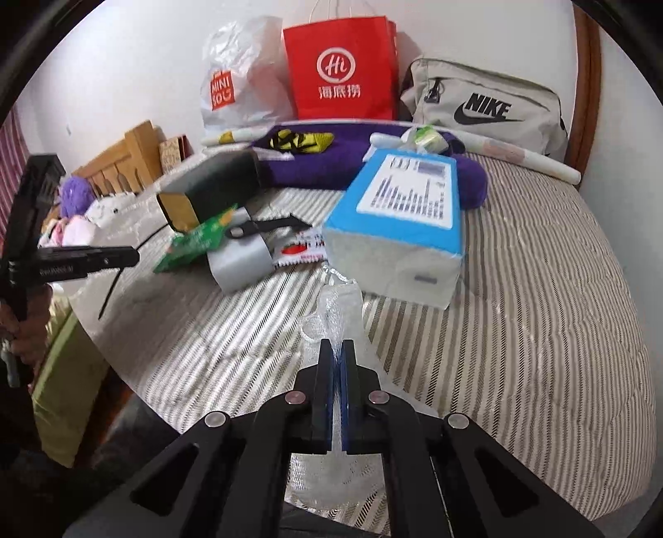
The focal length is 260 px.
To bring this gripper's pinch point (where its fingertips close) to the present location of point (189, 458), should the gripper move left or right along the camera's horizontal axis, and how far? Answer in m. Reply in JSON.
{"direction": "left", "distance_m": 0.042}

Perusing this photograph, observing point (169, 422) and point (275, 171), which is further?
point (275, 171)

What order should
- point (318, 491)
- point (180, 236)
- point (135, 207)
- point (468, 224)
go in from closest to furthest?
1. point (318, 491)
2. point (468, 224)
3. point (180, 236)
4. point (135, 207)

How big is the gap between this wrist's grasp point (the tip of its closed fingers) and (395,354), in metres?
0.049

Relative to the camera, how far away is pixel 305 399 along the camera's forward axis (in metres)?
0.077

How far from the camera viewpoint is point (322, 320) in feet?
0.517

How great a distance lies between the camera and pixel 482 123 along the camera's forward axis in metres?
0.353

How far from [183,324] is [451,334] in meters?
0.212

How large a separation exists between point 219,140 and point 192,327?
0.546 metres

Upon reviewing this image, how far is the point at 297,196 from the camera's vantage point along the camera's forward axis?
30.5 centimetres

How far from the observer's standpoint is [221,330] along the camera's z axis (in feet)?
0.598

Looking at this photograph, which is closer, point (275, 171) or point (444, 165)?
point (444, 165)

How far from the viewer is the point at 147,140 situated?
2.298 ft

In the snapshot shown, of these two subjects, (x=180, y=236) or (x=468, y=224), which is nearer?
(x=468, y=224)

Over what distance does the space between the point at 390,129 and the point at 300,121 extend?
195 millimetres

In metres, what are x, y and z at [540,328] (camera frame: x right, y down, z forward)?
(0.162, 0.037, 0.153)

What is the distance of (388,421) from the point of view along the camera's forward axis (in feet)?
0.220

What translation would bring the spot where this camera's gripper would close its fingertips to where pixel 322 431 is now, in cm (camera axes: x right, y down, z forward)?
(-0.5, 0.8, -6.3)

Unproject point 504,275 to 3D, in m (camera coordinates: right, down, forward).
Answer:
(0.149, -0.006, 0.193)

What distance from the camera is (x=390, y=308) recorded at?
0.598 ft

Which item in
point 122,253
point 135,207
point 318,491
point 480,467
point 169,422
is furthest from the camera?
point 135,207

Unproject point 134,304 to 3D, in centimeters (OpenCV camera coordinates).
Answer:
(-21.6, 2.4, 20.9)

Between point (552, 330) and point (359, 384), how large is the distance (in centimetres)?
17.8

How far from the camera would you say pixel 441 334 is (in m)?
0.164

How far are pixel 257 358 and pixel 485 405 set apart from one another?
0.155 meters

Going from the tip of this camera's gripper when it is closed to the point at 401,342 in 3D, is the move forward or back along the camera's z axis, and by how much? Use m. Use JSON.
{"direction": "forward", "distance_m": 0.035}
